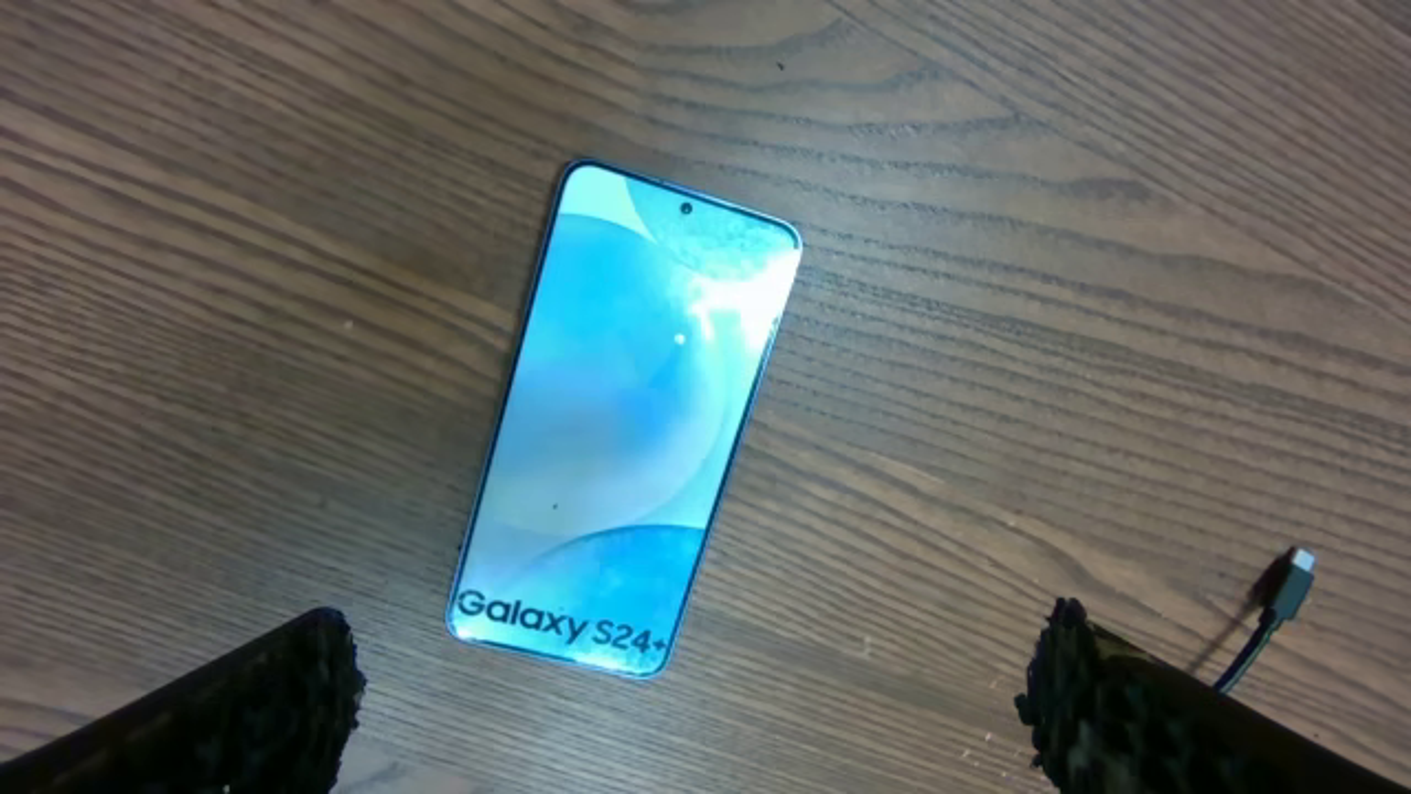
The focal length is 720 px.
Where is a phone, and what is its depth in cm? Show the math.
Position in the image: (669, 265)
Opposite edges: (555, 657), (688, 191)
Apparent size = sqrt((688 - 555)^2 + (657 - 191)^2) = 485 px
True size ≈ 15.7 cm
Depth = focal length * true size / apparent size = 720 * 15.7 / 485 = 23.3 cm
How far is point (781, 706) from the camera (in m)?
0.264
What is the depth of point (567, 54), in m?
0.210
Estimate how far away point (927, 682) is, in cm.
26.9
